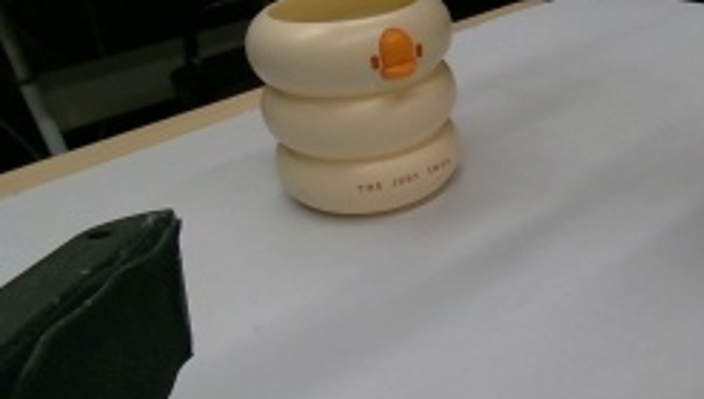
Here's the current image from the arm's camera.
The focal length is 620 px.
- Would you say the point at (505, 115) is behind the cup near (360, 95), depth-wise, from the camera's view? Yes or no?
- Yes
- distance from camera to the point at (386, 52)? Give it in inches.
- 11.1 in.
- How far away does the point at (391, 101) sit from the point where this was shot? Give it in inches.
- Roughly 11.7 in.
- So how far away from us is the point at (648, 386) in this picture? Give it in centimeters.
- 20.2 cm.
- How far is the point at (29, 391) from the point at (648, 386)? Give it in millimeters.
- approx 199 mm
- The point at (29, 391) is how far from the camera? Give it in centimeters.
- Maybe 6.3 cm.
